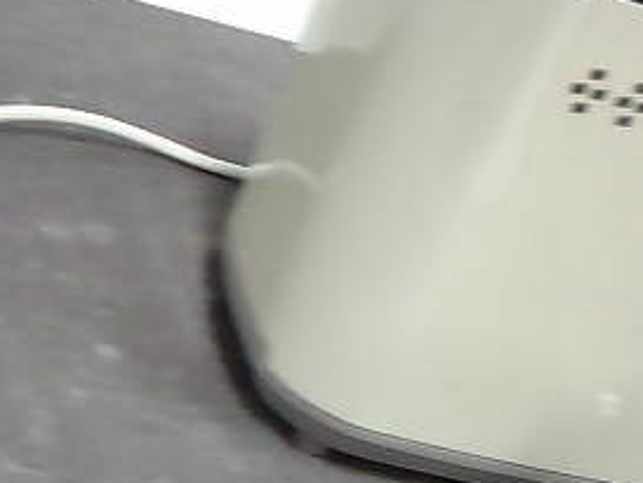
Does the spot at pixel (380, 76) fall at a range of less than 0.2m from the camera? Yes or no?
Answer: no
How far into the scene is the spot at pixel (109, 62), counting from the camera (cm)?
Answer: 62.1cm
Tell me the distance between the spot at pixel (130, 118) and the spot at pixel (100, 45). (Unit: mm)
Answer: 101mm
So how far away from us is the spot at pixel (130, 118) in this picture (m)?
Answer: 0.558m
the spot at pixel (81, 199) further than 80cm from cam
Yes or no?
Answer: no
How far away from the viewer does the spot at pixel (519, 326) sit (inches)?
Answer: 13.0in
